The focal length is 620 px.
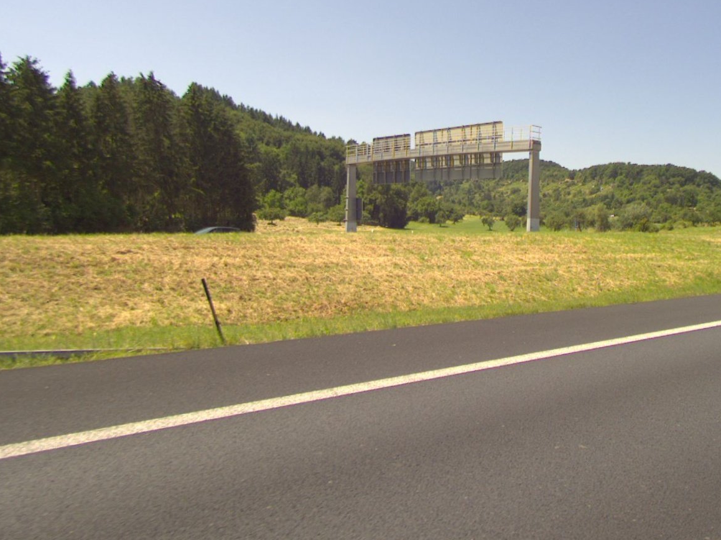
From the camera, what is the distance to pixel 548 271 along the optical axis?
69.3 feet

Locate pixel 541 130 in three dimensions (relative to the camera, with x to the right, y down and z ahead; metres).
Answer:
(12.45, -9.18, 41.23)

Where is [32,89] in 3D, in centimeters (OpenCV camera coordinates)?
(-3196, -1707, 6238)

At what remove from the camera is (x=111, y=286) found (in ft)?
43.0

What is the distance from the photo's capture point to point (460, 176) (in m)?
47.6

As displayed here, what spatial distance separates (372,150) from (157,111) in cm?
3765

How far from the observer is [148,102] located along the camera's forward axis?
78.5 metres

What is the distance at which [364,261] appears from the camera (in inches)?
723

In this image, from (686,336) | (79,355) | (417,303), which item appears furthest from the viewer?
(417,303)

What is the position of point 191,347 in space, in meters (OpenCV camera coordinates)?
(-2.40, 1.06, 9.15)

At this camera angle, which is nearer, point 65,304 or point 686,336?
point 686,336

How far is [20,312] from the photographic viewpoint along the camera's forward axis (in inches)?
444

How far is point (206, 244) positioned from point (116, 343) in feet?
28.2

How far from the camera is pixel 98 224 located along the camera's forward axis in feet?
231

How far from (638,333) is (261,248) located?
11027 mm

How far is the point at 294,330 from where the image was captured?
10.5 m

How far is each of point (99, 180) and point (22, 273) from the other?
59.8 metres

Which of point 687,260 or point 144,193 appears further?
point 144,193

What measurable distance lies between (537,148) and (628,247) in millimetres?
13660

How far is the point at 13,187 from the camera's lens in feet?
223

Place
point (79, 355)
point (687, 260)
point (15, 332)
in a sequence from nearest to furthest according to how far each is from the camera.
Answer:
1. point (79, 355)
2. point (15, 332)
3. point (687, 260)

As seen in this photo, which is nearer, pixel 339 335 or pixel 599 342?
pixel 599 342

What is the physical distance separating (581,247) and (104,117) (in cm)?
5918
